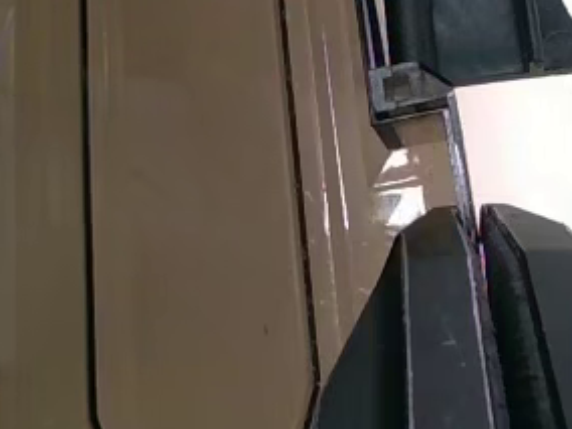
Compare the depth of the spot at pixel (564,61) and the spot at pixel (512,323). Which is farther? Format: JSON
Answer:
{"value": "spot at pixel (564,61)"}
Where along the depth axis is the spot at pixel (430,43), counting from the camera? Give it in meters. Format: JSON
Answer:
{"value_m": 0.103}
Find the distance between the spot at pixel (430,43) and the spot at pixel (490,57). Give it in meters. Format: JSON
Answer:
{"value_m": 0.008}
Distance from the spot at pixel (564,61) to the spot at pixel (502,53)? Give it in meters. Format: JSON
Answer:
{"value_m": 0.008}
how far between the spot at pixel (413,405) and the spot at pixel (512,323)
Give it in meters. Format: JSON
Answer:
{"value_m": 0.014}
